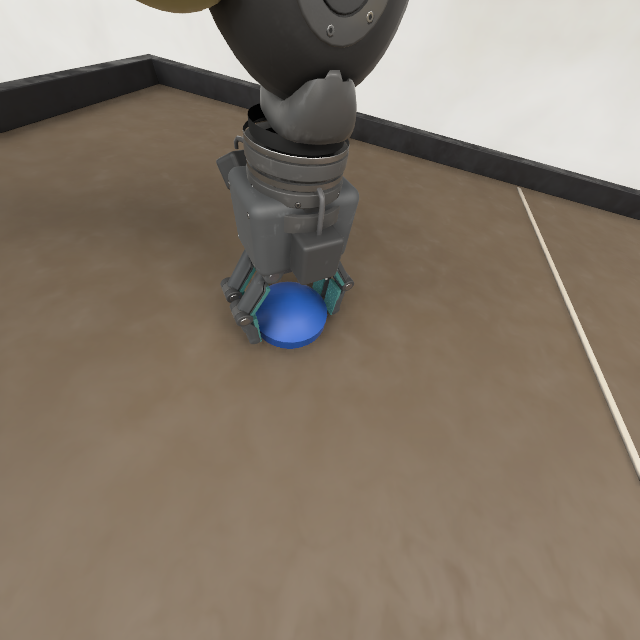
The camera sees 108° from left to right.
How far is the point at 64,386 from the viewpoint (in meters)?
0.22

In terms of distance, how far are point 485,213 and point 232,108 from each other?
71.1 centimetres

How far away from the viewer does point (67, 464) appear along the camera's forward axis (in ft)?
0.61

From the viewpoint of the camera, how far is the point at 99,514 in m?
0.17

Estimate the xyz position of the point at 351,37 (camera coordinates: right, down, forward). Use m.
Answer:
(0.011, -0.102, 0.085)

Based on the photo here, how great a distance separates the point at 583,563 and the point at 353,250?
405mm

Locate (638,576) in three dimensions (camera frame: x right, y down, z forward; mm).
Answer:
(269, 217, 197)

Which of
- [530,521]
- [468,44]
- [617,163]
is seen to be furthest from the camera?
[617,163]

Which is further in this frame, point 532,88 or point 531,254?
point 532,88

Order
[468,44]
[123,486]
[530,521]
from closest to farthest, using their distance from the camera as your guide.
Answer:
[123,486]
[530,521]
[468,44]

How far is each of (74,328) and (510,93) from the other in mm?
1107

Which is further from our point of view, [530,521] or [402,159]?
[402,159]

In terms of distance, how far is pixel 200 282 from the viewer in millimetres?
304

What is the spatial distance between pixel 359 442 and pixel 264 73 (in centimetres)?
26.3

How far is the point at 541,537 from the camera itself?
0.666 ft

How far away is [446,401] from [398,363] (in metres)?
0.06

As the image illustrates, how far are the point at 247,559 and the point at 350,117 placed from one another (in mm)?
286

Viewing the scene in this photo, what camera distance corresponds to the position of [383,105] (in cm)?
75.3

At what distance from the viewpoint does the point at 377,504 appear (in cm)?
20.0

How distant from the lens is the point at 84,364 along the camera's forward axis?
0.753ft

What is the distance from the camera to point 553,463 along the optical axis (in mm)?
239

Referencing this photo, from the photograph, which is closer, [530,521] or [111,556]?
[111,556]

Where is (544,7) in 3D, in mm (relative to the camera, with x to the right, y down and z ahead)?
(523, -727, 544)
